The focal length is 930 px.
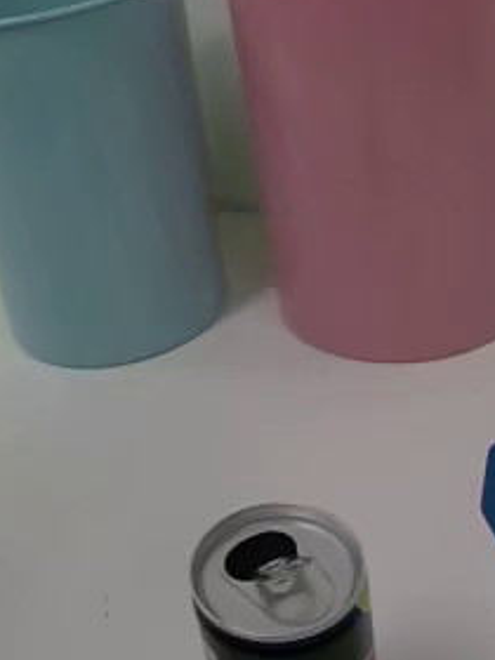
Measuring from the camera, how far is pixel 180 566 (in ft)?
1.406

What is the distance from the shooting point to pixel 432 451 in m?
0.475

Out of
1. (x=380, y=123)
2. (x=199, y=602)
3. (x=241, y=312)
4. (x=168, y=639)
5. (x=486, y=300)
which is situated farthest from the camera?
(x=241, y=312)

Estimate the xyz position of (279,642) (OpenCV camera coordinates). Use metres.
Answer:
(0.008, 0.085, 0.268)

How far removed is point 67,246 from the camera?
52.7 centimetres

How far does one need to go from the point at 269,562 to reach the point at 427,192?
254 millimetres

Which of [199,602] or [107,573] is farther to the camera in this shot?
[107,573]

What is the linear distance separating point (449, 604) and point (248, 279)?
297 mm

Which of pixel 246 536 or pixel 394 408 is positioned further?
pixel 394 408

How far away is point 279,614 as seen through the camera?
274 mm

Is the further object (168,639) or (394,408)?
(394,408)

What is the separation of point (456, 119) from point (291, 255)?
4.94 inches

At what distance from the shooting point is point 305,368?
54.5cm

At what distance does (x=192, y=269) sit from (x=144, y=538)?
0.604 feet

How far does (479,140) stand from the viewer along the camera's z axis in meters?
0.476

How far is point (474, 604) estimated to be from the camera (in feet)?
1.295

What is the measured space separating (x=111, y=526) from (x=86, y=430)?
80 millimetres

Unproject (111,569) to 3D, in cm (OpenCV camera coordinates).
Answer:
(-6.2, 10.8, 43.1)

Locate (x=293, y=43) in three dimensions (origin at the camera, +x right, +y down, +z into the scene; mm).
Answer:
(23, -141, 451)

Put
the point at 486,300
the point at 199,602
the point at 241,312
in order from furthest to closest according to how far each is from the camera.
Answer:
the point at 241,312 > the point at 486,300 > the point at 199,602

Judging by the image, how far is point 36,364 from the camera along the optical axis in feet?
1.918

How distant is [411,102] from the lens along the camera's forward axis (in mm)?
456

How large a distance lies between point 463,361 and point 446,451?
77mm
